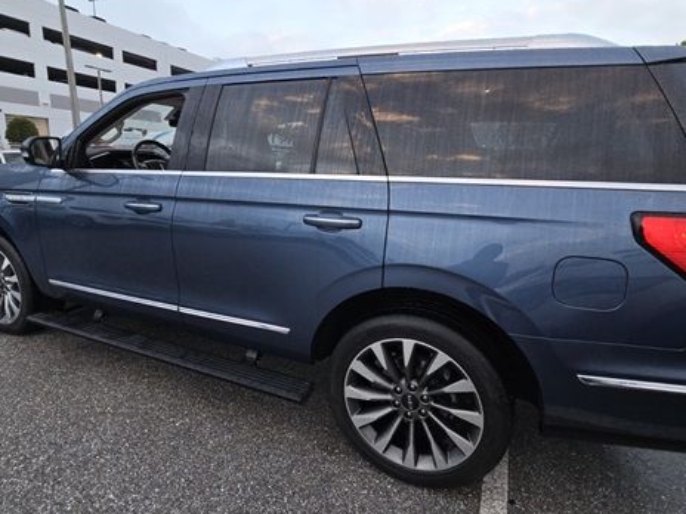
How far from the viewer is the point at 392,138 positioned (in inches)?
78.4

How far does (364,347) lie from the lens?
2.09 meters

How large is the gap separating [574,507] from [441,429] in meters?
0.65

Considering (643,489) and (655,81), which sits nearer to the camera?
(655,81)

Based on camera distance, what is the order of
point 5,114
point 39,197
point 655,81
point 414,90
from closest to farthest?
1. point 655,81
2. point 414,90
3. point 39,197
4. point 5,114

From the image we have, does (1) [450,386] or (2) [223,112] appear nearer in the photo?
(1) [450,386]

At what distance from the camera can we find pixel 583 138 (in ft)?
5.60

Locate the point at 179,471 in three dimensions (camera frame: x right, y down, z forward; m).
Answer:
(-0.78, 1.02, 2.14)

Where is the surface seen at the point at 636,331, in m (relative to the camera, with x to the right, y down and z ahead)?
(1.05, 0.27, 1.64)

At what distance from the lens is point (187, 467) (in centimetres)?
217

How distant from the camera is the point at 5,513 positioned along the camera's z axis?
6.14 feet

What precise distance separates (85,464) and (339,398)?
4.17 ft

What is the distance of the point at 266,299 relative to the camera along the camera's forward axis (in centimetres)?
226

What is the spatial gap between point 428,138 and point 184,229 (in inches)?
54.4

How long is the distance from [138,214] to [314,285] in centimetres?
121

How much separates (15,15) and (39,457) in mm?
48624

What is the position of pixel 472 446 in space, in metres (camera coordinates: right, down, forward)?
(0.55, 0.81, 1.97)

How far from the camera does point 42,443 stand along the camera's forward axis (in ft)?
7.51

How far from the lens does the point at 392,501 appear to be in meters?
2.02

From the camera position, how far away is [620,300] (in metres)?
1.63

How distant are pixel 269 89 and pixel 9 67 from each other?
156 ft

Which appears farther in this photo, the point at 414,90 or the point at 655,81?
the point at 414,90

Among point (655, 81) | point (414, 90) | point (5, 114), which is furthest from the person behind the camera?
point (5, 114)
